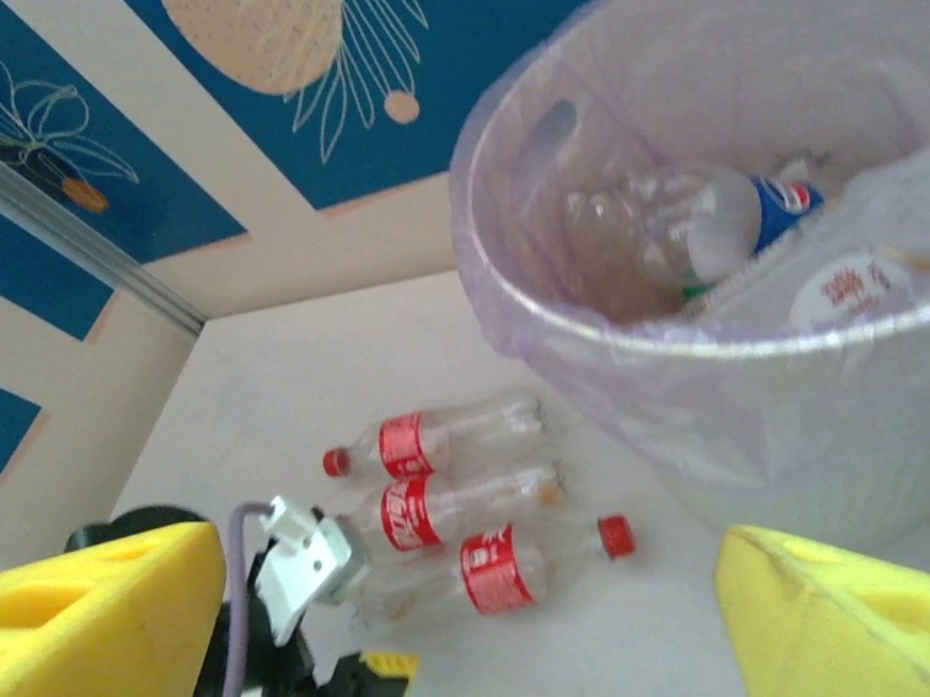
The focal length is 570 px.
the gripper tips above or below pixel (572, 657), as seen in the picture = Above
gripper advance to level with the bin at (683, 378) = 3.8in
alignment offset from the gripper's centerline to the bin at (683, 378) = Right: 2.8in, down: 0.8in
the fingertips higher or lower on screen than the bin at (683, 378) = Lower
